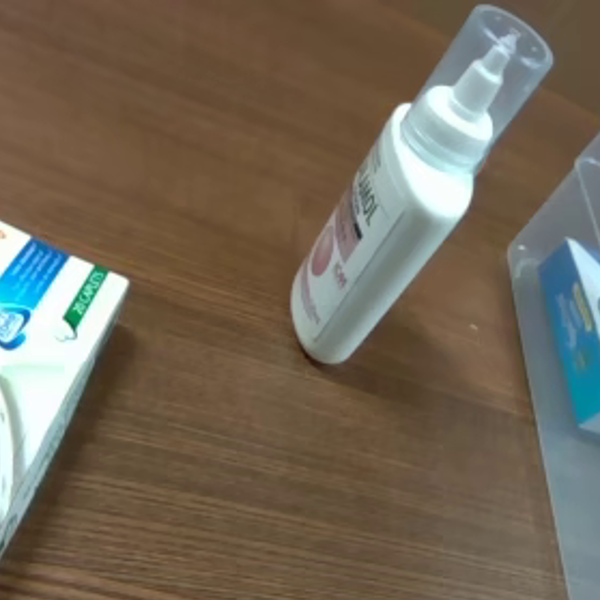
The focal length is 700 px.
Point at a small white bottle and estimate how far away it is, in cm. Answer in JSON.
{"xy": [407, 196], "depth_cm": 23.2}
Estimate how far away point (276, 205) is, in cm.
34.9
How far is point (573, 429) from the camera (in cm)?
31.2
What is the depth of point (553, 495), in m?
0.314
